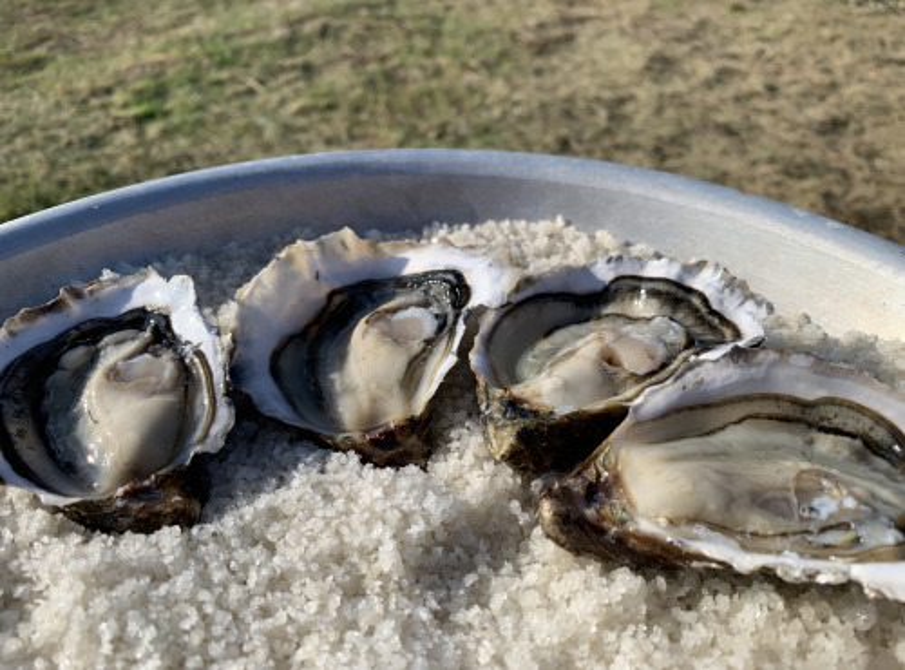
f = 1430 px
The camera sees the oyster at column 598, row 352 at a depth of 38.7 cm.
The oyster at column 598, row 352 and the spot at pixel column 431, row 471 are 5.5 cm apart.
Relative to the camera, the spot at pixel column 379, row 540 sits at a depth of 35.9 cm.
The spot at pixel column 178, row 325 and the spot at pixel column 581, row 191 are 14.1 cm apart.
